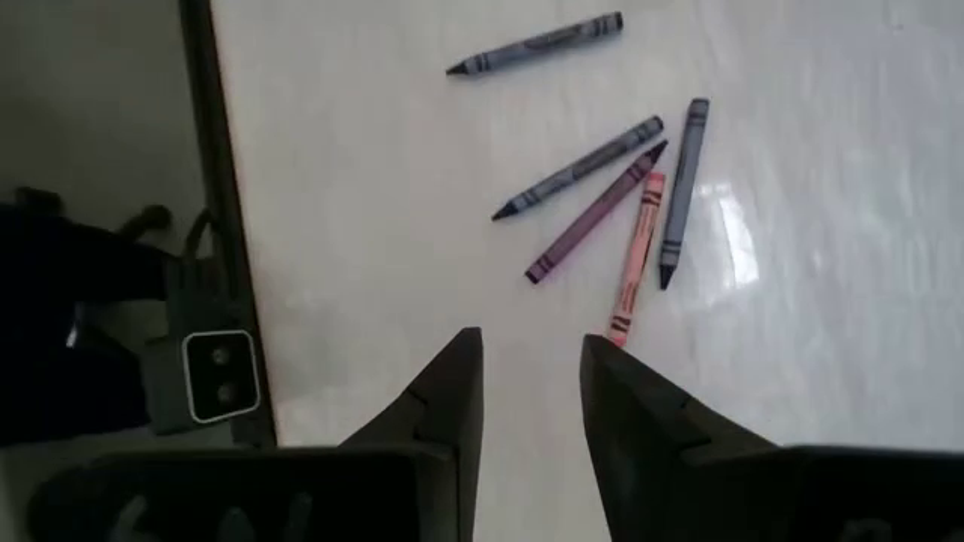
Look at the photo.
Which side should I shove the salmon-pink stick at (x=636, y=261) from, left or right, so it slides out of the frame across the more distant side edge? right
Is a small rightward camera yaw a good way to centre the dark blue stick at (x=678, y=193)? yes
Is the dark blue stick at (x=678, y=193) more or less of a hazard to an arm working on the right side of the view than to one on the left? more
